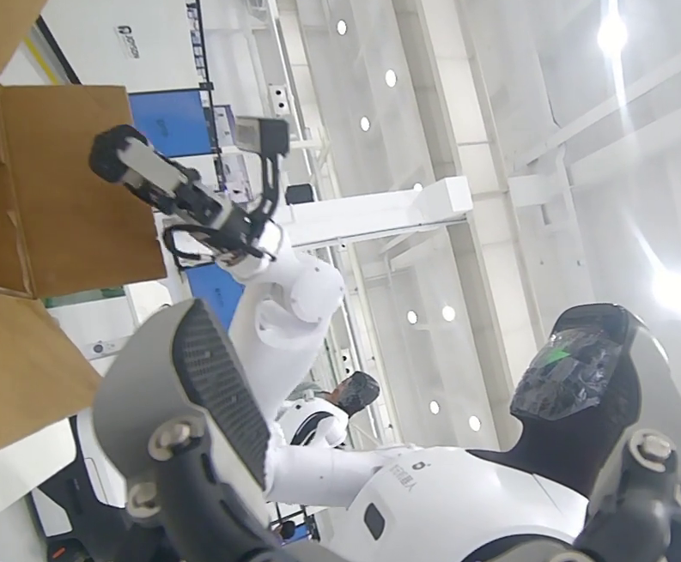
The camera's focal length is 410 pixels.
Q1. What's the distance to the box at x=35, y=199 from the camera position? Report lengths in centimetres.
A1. 48 centimetres.

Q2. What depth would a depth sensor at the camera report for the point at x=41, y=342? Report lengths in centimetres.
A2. 39 centimetres.

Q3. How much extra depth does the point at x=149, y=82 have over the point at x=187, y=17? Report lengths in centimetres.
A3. 69 centimetres.

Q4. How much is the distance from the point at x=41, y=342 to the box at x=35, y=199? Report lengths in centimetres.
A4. 18 centimetres.

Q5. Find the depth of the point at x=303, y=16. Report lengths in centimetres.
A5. 672 centimetres.

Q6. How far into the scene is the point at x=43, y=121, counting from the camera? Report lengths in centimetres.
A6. 50 centimetres.

